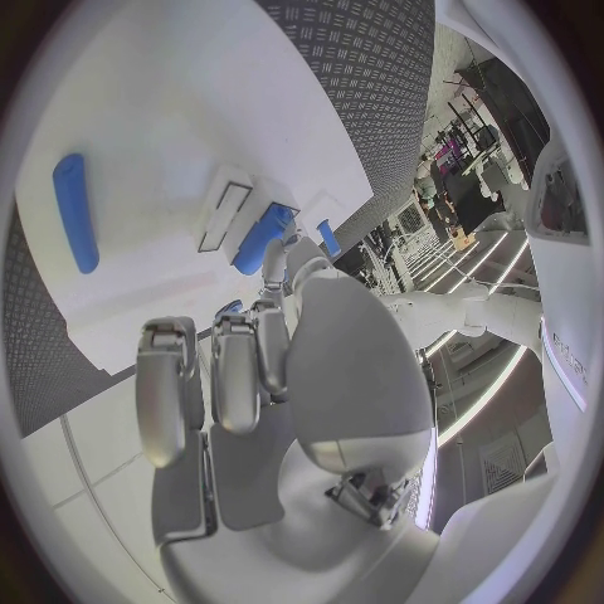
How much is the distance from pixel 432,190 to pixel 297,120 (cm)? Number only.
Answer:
237.9
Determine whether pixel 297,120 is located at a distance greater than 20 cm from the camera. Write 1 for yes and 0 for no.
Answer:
0
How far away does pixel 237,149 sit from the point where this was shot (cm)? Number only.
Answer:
8.1
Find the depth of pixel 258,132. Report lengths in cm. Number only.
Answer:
8.0
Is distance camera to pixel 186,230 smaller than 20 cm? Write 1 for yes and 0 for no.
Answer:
1
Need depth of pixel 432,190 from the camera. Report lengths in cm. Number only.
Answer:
149.9
